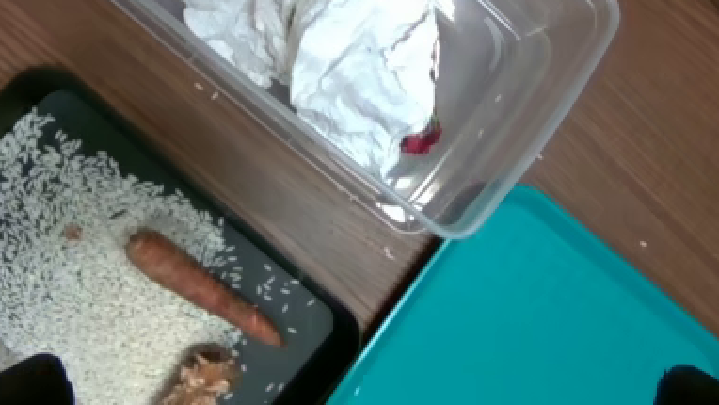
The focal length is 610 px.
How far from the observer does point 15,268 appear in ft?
1.277

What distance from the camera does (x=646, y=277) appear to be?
0.504 meters

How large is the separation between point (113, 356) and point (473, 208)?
251mm

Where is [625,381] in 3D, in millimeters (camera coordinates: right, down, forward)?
(218, 146, 503)

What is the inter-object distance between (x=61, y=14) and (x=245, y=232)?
18.5 cm

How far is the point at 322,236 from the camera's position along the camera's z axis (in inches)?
17.24

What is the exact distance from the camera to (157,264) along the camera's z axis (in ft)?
1.267

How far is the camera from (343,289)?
0.444m

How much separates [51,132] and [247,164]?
0.125 meters

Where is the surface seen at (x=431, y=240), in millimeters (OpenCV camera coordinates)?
(54, 28, 457)

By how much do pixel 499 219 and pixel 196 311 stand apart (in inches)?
9.06

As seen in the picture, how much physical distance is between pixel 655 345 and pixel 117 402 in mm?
417

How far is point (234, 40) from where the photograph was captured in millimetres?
399

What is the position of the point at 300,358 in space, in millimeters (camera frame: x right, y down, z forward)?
(-42, 110, 437)

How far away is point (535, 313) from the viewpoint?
0.479 metres

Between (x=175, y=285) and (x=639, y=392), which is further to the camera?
(x=639, y=392)

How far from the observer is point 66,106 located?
0.390 metres

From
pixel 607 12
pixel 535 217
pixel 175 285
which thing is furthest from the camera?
pixel 535 217

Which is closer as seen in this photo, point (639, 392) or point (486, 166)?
point (486, 166)

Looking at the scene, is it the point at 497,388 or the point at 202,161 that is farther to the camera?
the point at 497,388

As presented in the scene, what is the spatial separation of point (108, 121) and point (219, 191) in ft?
0.276

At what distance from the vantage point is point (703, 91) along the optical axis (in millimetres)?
509

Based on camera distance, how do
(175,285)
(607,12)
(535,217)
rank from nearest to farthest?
(607,12)
(175,285)
(535,217)
